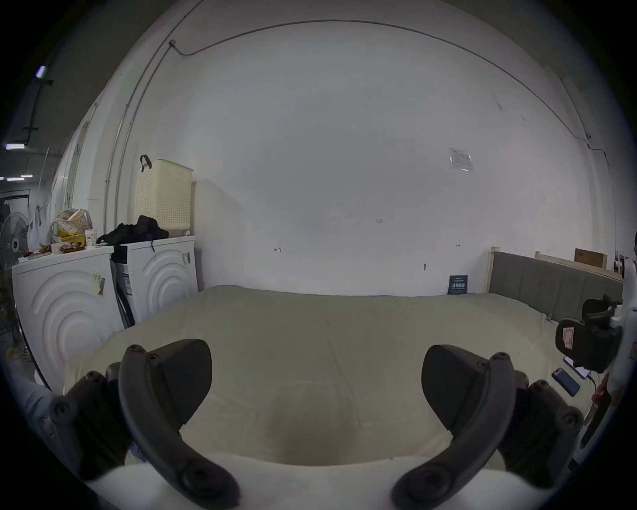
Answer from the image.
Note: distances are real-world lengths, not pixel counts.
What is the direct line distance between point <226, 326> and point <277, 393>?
412 mm
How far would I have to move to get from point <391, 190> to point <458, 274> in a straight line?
776 mm
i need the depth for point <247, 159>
1173 mm
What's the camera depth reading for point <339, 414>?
315 mm
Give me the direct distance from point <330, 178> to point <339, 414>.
1175 mm
